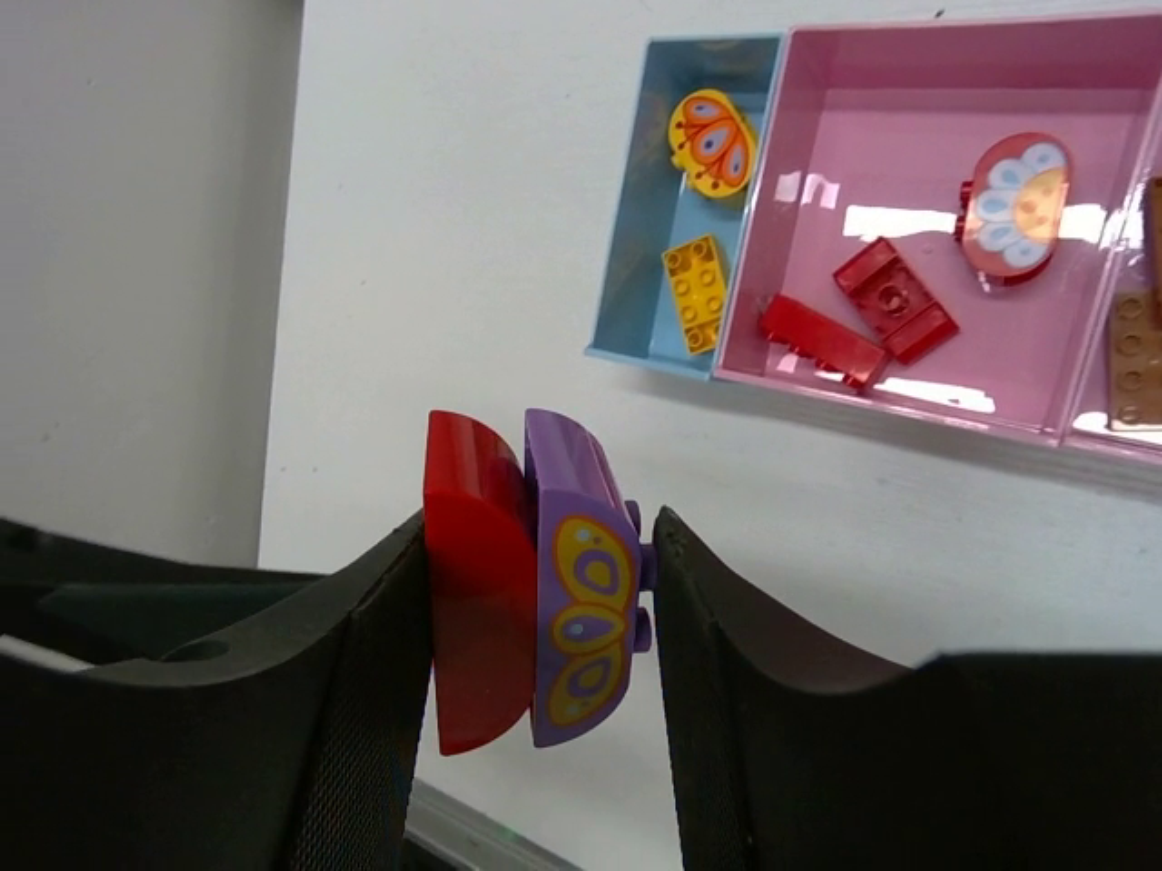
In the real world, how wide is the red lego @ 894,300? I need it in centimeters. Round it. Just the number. 3
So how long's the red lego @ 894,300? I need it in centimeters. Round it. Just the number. 6
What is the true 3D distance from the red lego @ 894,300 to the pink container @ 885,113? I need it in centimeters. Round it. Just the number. 10
